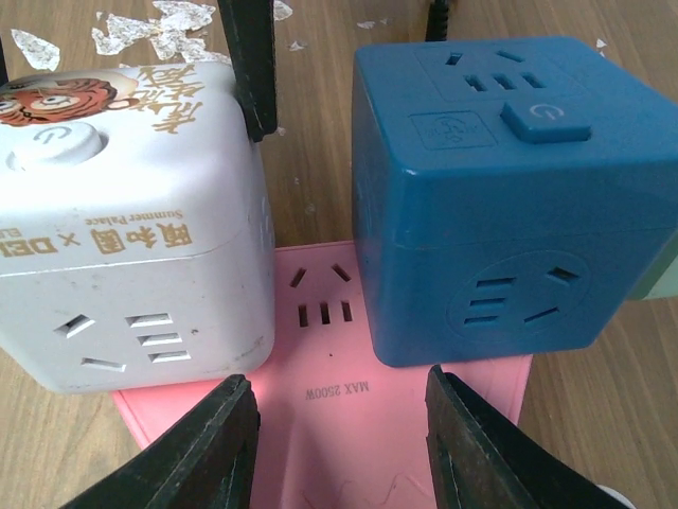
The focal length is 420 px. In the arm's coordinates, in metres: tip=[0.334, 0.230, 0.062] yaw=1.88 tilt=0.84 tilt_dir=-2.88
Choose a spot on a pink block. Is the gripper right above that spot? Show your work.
Pink block: at (342, 435)
Going straight down, the gripper lands at: (342, 398)
Offset right in the image ≈ 0.001 m
Offset up in the image ≈ -0.008 m
Image right, in the arm's axes = (cos(yaw), sin(yaw)) = (cos(1.88), sin(1.88)) = (-0.304, 0.953)
Image up, in the arm's axes = (-sin(yaw), cos(yaw)) = (-0.953, -0.304)
Move = offset right · image right + offset up · image up = 0.001 · (-0.304, 0.953) + (-0.008) · (-0.953, -0.304) = (0.007, 0.003) m
Target = tip + move = (0.334, 0.230) + (0.007, 0.003) = (0.341, 0.233) m
Distance to move = √(0.007² + 0.003²) = 0.008 m
Lined up (within 0.02 m)? 0.008 < 0.02, so yes
